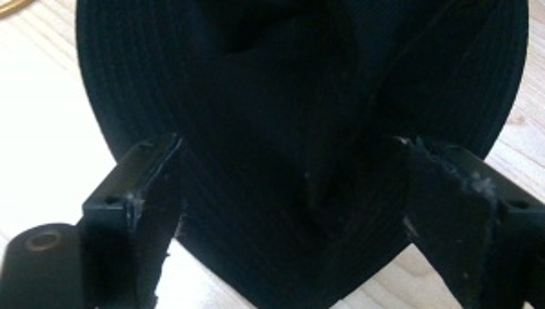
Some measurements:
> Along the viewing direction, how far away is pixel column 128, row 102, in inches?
7.9 inches
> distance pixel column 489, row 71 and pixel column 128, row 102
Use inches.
7.9 inches
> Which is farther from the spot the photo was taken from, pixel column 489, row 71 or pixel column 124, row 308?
pixel column 489, row 71
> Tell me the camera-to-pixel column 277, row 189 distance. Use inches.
8.0 inches
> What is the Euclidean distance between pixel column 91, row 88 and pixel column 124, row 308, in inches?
6.4 inches
